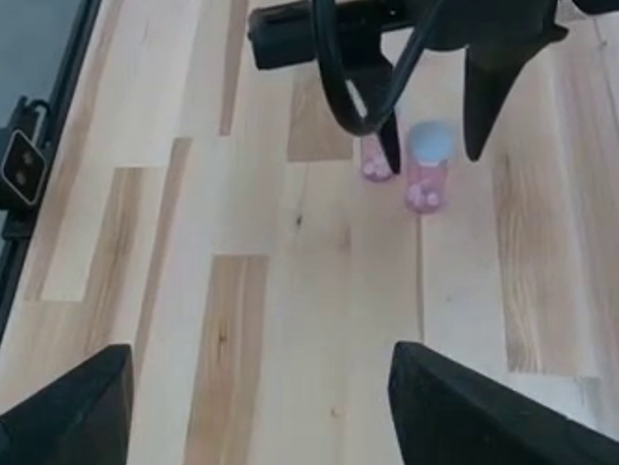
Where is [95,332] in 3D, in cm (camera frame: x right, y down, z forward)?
(-14.1, 6.6, 38.0)

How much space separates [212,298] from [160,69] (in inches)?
8.54

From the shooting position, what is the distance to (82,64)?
509mm

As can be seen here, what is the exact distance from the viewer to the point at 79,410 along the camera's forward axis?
0.233 feet

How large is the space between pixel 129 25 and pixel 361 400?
15.09 inches

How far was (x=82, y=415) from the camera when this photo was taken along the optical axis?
0.070 m

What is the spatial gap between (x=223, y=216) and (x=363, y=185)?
96 mm

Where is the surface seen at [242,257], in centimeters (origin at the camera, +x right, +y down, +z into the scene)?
(-4.6, 1.7, 39.9)

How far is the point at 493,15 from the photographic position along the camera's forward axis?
25.6cm

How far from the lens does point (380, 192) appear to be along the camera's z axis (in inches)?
16.31

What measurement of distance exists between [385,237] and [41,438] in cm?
34.3

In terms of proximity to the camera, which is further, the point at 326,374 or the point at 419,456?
the point at 326,374

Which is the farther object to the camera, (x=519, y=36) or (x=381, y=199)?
(x=381, y=199)

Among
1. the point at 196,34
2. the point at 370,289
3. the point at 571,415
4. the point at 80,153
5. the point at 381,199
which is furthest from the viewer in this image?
the point at 196,34

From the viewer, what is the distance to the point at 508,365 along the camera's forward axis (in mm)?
350

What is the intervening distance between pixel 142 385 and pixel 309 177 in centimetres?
18.0

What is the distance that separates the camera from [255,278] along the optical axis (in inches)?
15.35

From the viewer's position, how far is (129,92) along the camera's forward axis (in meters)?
0.486

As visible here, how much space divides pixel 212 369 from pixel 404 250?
5.51 inches

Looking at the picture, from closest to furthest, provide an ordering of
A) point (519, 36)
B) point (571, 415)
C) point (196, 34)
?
point (519, 36), point (571, 415), point (196, 34)

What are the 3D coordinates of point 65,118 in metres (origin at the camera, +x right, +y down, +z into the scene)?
(-0.202, -0.095, 0.479)

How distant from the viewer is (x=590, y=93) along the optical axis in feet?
1.437

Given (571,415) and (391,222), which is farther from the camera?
(391,222)
